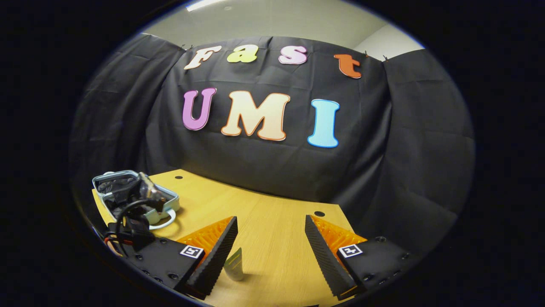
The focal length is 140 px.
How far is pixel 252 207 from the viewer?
61.3 centimetres

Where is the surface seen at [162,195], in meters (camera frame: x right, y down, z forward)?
(-0.471, 0.186, 0.410)

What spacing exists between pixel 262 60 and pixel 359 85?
681 mm

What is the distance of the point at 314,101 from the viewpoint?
710 mm

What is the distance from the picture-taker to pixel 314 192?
29.79 inches

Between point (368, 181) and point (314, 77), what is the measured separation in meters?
0.836

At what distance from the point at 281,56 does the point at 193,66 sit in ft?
2.347

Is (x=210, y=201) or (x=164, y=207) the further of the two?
(x=210, y=201)

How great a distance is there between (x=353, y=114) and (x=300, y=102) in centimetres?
32.9

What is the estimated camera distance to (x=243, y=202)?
640mm

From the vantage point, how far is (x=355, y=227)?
0.775 m

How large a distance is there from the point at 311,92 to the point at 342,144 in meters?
0.392

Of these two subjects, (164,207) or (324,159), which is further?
(324,159)

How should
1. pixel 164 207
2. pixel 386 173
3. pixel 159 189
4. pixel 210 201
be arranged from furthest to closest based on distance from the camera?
1. pixel 386 173
2. pixel 210 201
3. pixel 159 189
4. pixel 164 207

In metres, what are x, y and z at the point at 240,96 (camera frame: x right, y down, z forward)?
(-0.197, -0.414, 0.730)

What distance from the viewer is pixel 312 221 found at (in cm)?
14.5

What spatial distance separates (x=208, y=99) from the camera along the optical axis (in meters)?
0.714

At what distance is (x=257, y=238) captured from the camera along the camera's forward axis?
0.398 meters

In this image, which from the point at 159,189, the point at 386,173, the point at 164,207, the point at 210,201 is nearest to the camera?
the point at 164,207

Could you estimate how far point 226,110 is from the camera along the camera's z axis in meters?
0.740

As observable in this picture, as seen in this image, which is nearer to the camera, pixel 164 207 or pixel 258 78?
pixel 164 207

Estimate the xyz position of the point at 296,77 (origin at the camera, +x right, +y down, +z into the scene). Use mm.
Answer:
(145, -562, 708)

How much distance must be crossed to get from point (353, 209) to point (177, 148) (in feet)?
4.397
